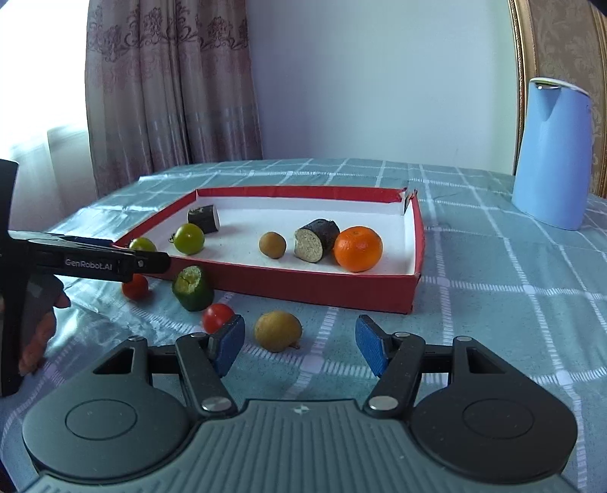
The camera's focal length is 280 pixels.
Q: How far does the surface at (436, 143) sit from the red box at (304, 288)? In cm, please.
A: 102.6
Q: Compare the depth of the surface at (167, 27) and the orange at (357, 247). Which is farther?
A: surface at (167, 27)
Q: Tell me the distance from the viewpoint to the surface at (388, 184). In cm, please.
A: 47.1
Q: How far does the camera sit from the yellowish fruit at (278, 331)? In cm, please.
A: 17.5
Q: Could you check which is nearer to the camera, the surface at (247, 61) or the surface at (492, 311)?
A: surface at (492, 311)
